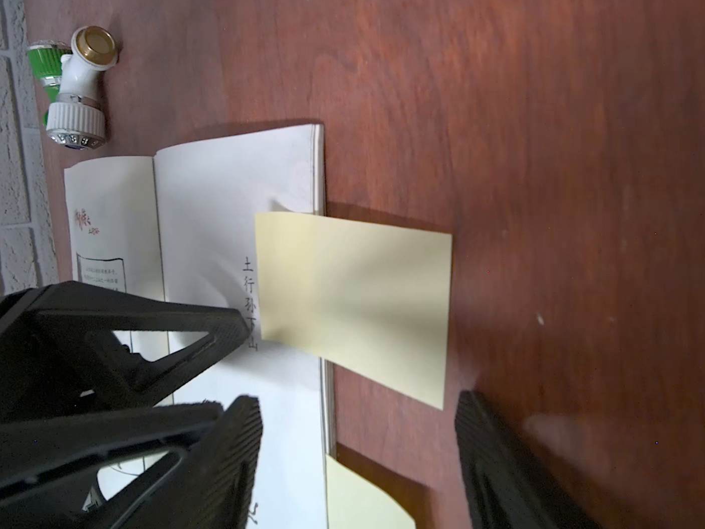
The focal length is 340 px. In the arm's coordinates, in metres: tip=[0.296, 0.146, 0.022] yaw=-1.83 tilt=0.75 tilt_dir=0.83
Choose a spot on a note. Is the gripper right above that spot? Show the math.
Note: pixel (352, 281)
Where the gripper would land: (403, 383)
Offset right in the image ≈ -0.022 m
Offset up in the image ≈ 0.028 m
Image right, in the arm's axes = (cos(yaw), sin(yaw)) = (cos(-1.83), sin(-1.83)) = (-0.256, -0.967)
Image up, in the arm's axes = (-sin(yaw), cos(yaw)) = (0.967, -0.256)
Move = offset right * image right + offset up * image up = -0.022 * (-0.256, -0.967) + 0.028 * (0.967, -0.256) = (0.033, 0.014) m
New position = tip + move = (0.296, 0.146) + (0.033, 0.014) = (0.329, 0.160) m
Length of the move = sqrt(0.033^2 + 0.014^2) = 0.036 m
Lined up (within 0.02 m)? 0.036 >= 0.02, so no
